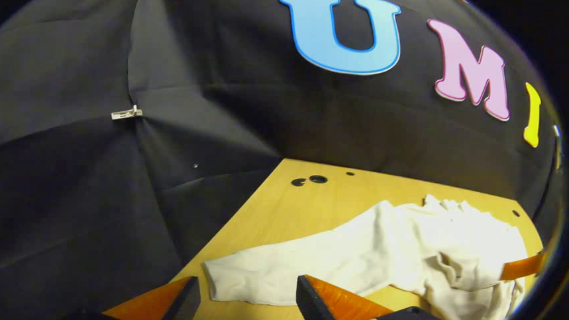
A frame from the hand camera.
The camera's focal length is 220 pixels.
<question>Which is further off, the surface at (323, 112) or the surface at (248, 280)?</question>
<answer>the surface at (323, 112)</answer>
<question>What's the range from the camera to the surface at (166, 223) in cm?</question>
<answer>56.5 centimeters</answer>
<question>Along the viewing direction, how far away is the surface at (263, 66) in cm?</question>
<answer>55.7 centimeters</answer>
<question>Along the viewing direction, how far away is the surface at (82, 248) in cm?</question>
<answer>31.6 centimeters</answer>
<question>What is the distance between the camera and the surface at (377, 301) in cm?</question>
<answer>21.0 centimeters</answer>
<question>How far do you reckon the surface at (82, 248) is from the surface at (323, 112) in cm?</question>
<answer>81.7 centimeters</answer>
